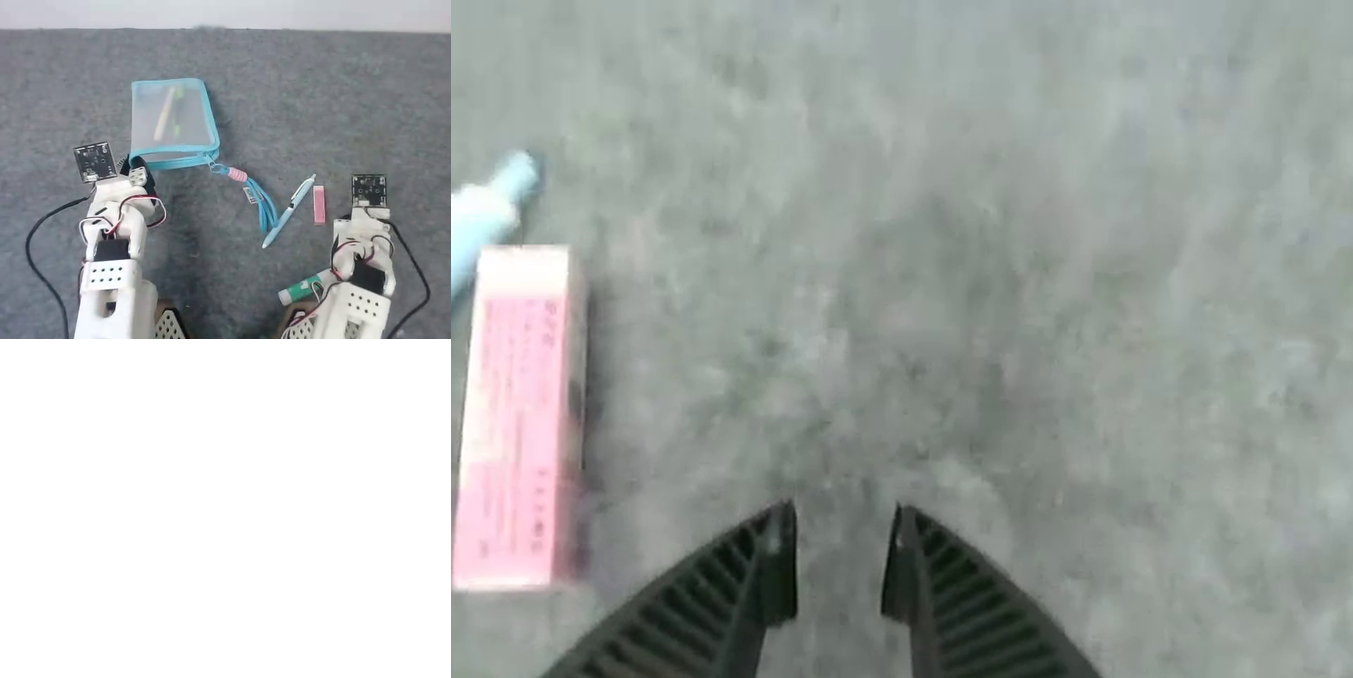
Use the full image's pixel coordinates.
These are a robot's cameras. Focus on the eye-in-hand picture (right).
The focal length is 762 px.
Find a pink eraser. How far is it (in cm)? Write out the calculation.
Pixel: (518, 417)
Endpoints: (511, 591), (532, 245)
Size in pixels = √((532 - 511)² + (591 - 245)²) = 347 px
True size ≈ 6.0 cm
Depth = focal length · true size / size in pixels = 762 · 6.0 / 347 = 13.2 cm
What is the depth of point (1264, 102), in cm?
19.3
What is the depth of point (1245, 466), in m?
0.170
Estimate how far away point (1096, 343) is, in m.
0.169
